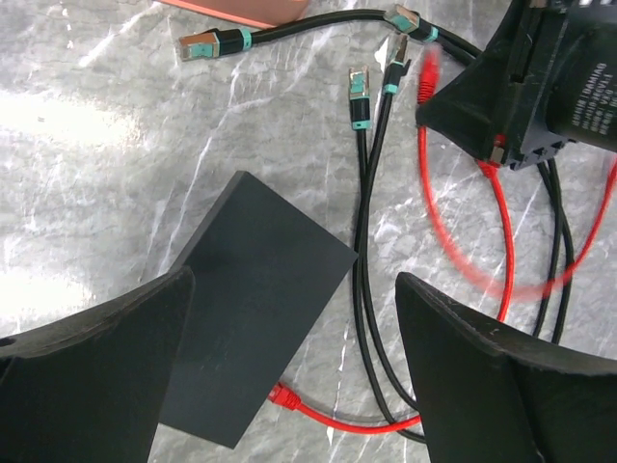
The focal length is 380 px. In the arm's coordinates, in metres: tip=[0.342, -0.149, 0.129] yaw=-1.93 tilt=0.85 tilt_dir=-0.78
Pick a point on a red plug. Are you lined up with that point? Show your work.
Red plug: at (429, 74)
Spot straight below the gripper: (235, 245)
Offset right in the picture ≈ 0.160 m
Offset up in the picture ≈ 0.125 m
Picture right, in the arm's axes = (cos(yaw), sin(yaw)) = (cos(-1.93), sin(-1.93)) = (-0.352, -0.936)
Picture up, in the arm's axes = (-sin(yaw), cos(yaw)) = (0.936, -0.352)
Move = offset right × picture right + offset up × picture up = 0.160 × (-0.352, -0.936) + 0.125 × (0.936, -0.352) = (0.061, -0.194) m
Goal = tip + move = (0.342, -0.149) + (0.061, -0.194) = (0.403, -0.343) m
Distance to move = √(0.061² + (-0.194)²) = 0.203 m
Lined up (within 0.02 m)? 0.203 ≥ 0.02, so no
